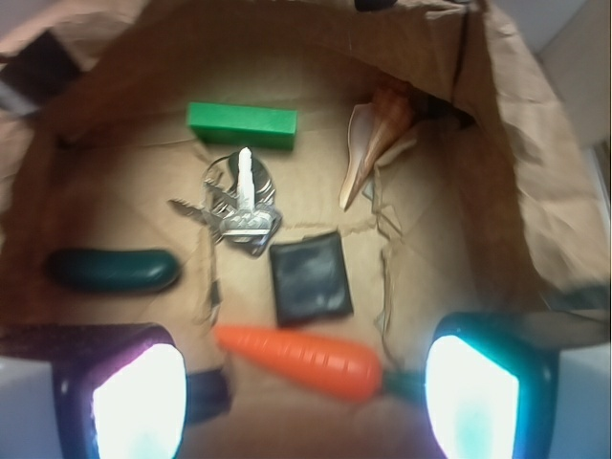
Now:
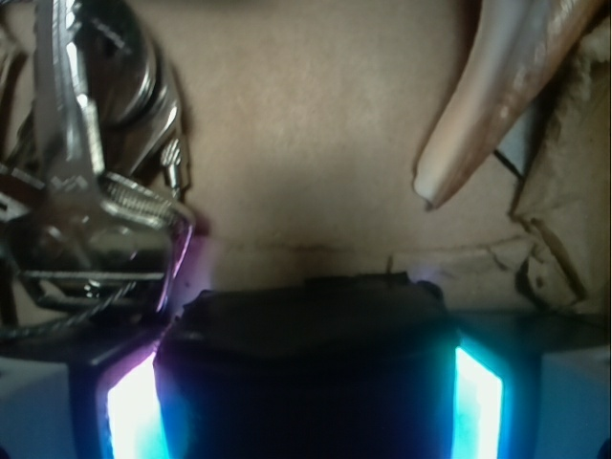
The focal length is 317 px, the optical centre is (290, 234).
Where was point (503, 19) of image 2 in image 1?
[355, 159]
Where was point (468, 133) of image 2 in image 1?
[350, 188]
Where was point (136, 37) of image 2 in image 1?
[261, 169]
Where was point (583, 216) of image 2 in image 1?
[395, 209]
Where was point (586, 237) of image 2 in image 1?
[397, 215]
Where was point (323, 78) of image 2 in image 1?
[310, 177]
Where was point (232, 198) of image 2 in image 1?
[286, 212]
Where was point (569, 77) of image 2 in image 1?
[374, 171]
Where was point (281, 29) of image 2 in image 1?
[297, 165]
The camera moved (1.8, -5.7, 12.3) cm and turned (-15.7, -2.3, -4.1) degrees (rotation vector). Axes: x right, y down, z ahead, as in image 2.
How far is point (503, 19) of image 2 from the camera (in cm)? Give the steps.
In image 1: (355, 159)
Lens distortion: too large to triangulate
Depth by eye ≈ 4.2 cm
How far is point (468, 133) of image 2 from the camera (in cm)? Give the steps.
In image 1: (350, 188)
Lens distortion: small
With the camera's turn undone = (350, 188) rotated by (15.7, 2.3, 4.1) degrees = (376, 98)
Shift in x = 376 - 468 = -92 px
Pixels from centre = 376 - 290 = 86 px
Depth = (focal length × move right - pixels from centre × move ahead) / shift = (317 × 1.8 - 86 × 12.3) / (-92) = (570.6 - 1057.8) / (-92) = -487.2 / (-92) = 5.3 cm
